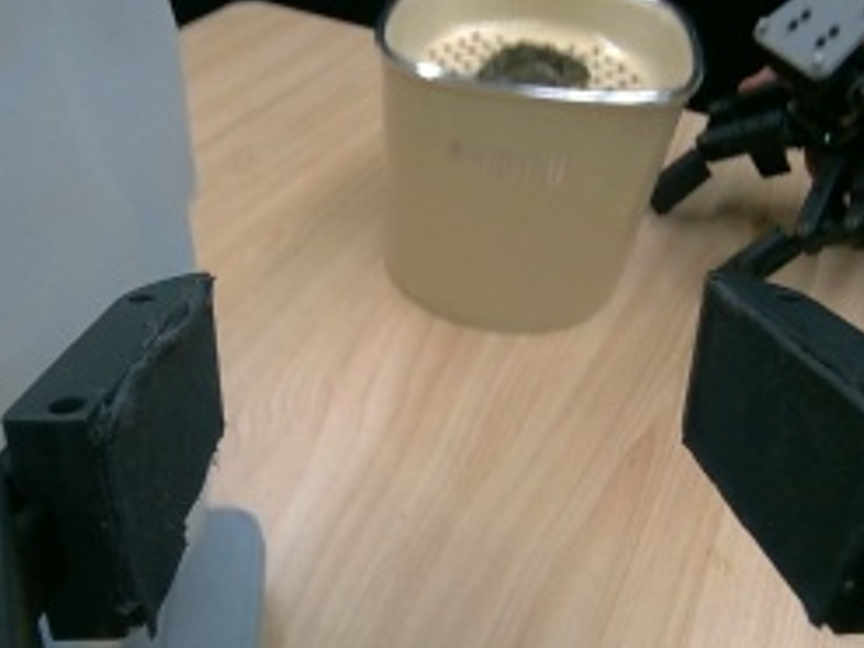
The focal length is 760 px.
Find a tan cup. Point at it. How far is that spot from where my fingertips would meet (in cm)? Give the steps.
Where the fingertips would meet: pixel (473, 364), depth ≈ 11.2 cm
Tan cup: pixel (526, 162), depth ≈ 31.9 cm
Ahead = object depth - fingertip depth = 31.9 - 11.2 = 20.7 cm
Right of the fingertips ≈ 4.1 cm
Down from the fingertips ≈ -8.1 cm
Total distance = √(ahead² + right² + down²) = √(20.7² + 4.1² + (-8.1)²) = 22.6 cm
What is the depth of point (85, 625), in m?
0.082
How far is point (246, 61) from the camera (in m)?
0.614
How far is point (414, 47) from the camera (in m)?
0.375
